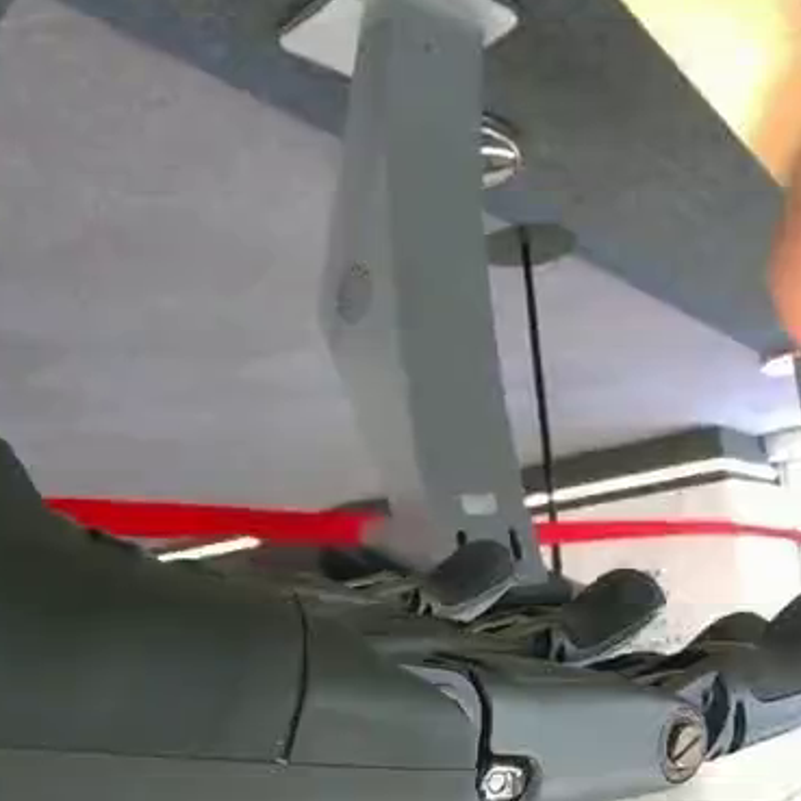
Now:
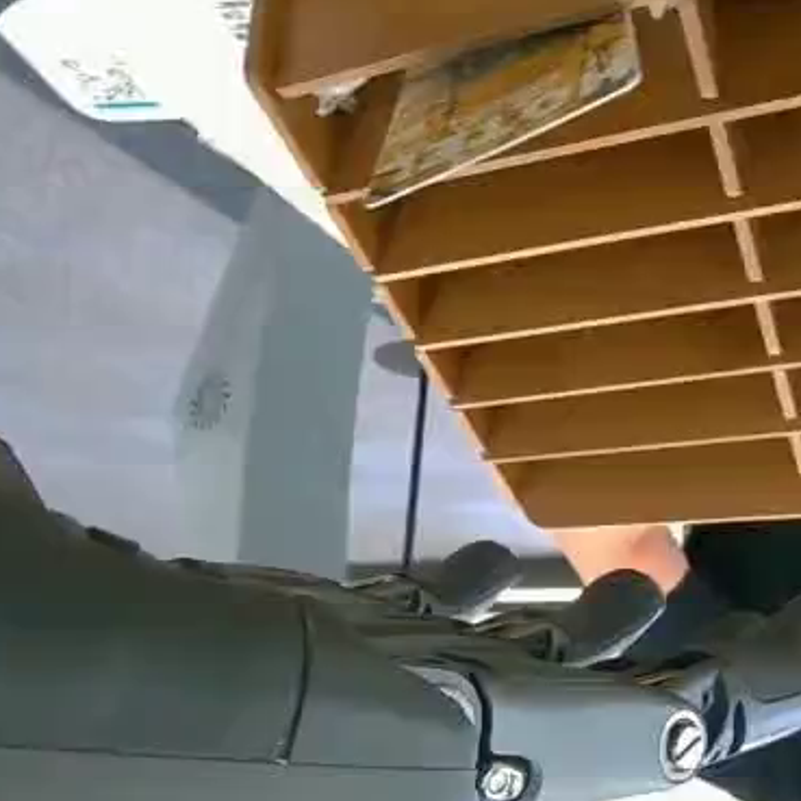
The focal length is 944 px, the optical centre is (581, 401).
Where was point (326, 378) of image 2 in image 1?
[459, 253]
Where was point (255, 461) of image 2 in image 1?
[412, 338]
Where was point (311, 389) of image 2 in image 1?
[447, 265]
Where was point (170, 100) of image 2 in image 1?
out of view
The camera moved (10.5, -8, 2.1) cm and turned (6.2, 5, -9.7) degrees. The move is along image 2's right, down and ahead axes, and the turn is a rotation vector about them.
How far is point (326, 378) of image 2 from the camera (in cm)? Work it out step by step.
In image 1: (459, 253)
Lens distortion: small
Corrected for the turn = (459, 253) rotated by (-6.2, -5, 9.7) degrees = (395, 329)
Shift in x = 395 − 326 = 69 px
Pixels from centre = 395 − 581 = -186 px
Depth = (focal length × move right − pixels from centre × move ahead) ÷ shift = (944 × 10.5 − (-186) × 2.1) ÷ 69 = (9912 − (-390.6)) ÷ 69 = 10302.6 ÷ 69 = 149.3 cm
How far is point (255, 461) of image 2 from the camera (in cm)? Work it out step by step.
In image 1: (412, 338)
Lens distortion: small
Corrected for the turn = (412, 338) rotated by (-6.2, -5, 9.7) degrees = (331, 405)
Shift in x = 331 − 255 = 76 px
Pixels from centre = 331 − 581 = -250 px
Depth = (focal length × move right − pixels from centre × move ahead) ÷ shift = (944 × 10.5 − (-250) × 2.1) ÷ 76 = (9912 − (-525)) ÷ 76 = 10437 ÷ 76 = 137.3 cm
